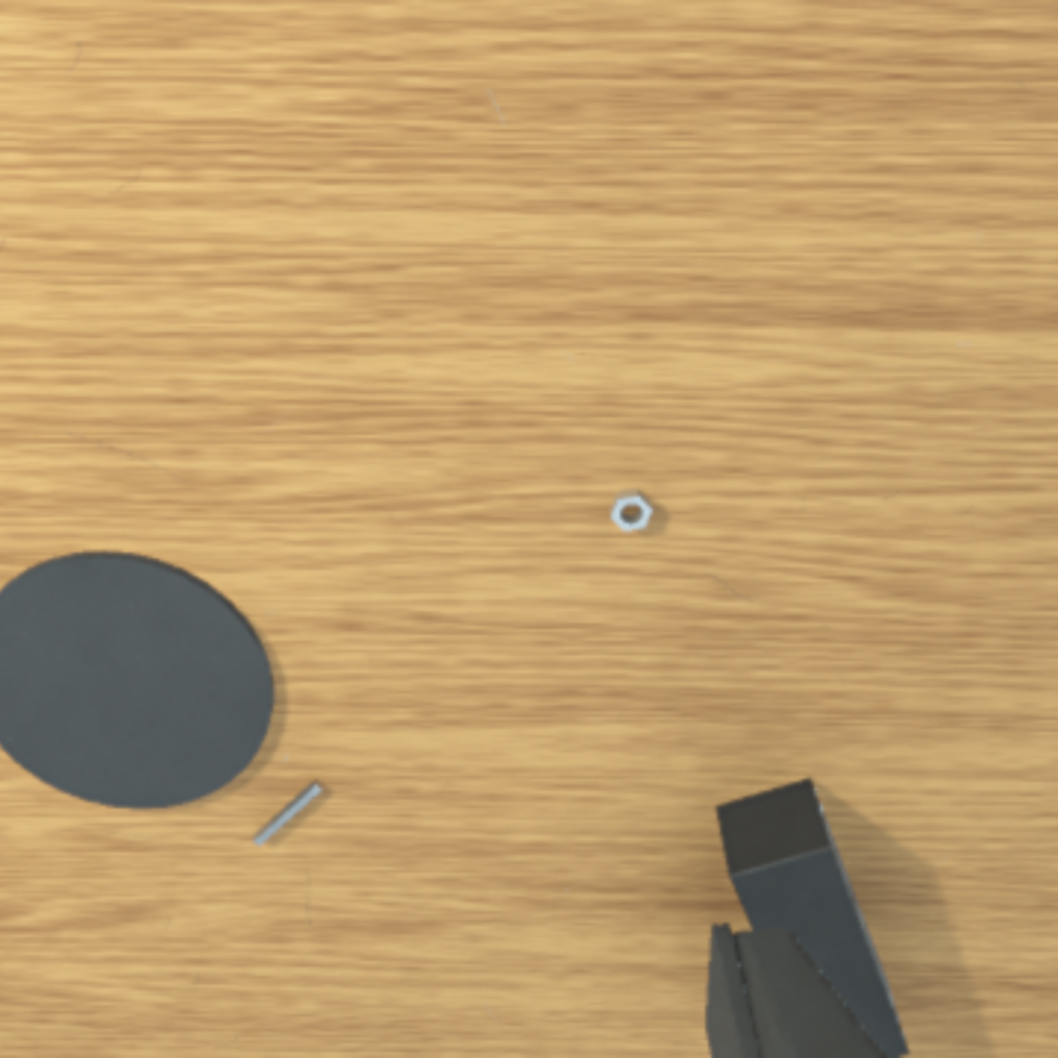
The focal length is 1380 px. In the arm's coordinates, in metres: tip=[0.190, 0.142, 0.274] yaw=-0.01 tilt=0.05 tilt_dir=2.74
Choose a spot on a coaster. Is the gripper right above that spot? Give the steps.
Coaster: pixel (121, 680)
Where the gripper would land: (408, 232)
Gap right in the picture ≈ -0.092 m
Gap up in the picture ≈ -0.130 m
Picture right, in the arm's axes = (cos(yaw), sin(yaw)) = (cos(-0.01), sin(-0.01)) = (1.000, -0.010)
Picture up, in the arm's axes = (-sin(yaw), cos(yaw)) = (0.010, 1.000)
Move = gap right × picture right + gap up × picture up = -0.092 × (1.000, -0.010) + (-0.130) × (0.010, 1.000) = (-0.093, -0.129) m
New position = tip + move = (0.190, 0.142) + (-0.093, -0.129) = (0.097, 0.013) m
Distance to move = √((-0.093)² + (-0.129)²) = 0.159 m
Lined up (within 0.02 m)? 0.159 ≥ 0.02, so no
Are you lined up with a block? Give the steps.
Block: pixel (809, 897)
Where the gripper would land: (408, 232)
Gap right in the picture ≈ 0.107 m
Gap up in the picture ≈ -0.190 m
Picture right, in the arm's axes = (cos(yaw), sin(yaw)) = (cos(-0.01), sin(-0.01)) = (1.000, -0.010)
Picture up, in the arm's axes = (-sin(yaw), cos(yaw)) = (0.010, 1.000)
Move = gap right × picture right + gap up × picture up = 0.107 × (1.000, -0.010) + (-0.190) × (0.010, 1.000) = (0.105, -0.191) m
New position = tip + move = (0.190, 0.142) + (0.105, -0.191) = (0.295, -0.049) m
Distance to move = √(0.105² + (-0.191)²) = 0.218 m
Lined up (within 0.02 m)? 0.218 ≥ 0.02, so no
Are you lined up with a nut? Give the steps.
Nut: pixel (630, 518)
Where the gripper would land: (408, 232)
Gap right in the picture ≈ 0.056 m
Gap up in the picture ≈ -0.080 m
Picture right, in the arm's axes = (cos(yaw), sin(yaw)) = (cos(-0.01), sin(-0.01)) = (1.000, -0.010)
Picture up, in the arm's axes = (-sin(yaw), cos(yaw)) = (0.010, 1.000)
Move = gap right × picture right + gap up × picture up = 0.056 × (1.000, -0.010) + (-0.080) × (0.010, 1.000) = (0.055, -0.081) m
New position = tip + move = (0.190, 0.142) + (0.055, -0.081) = (0.245, 0.061) m
Distance to move = √(0.055² + (-0.081)²) = 0.098 m
Lined up (within 0.02 m)? 0.098 ≥ 0.02, so no
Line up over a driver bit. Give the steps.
Driver bit: pixel (289, 812)
Where the gripper would land: (408, 232)
Gap right in the picture ≈ -0.047 m
Gap up in the picture ≈ -0.179 m
Picture right, in the arm's axes = (cos(yaw), sin(yaw)) = (cos(-0.01), sin(-0.01)) = (1.000, -0.010)
Picture up, in the arm's axes = (-sin(yaw), cos(yaw)) = (0.010, 1.000)
Move = gap right × picture right + gap up × picture up = -0.047 × (1.000, -0.010) + (-0.179) × (0.010, 1.000) = (-0.049, -0.179) m
New position = tip + move = (0.190, 0.142) + (-0.049, -0.179) = (0.141, -0.037) m
Distance to move = √((-0.049)² + (-0.179)²) = 0.186 m
Lined up already (within 0.02 m)? 0.186 ≥ 0.02, so no
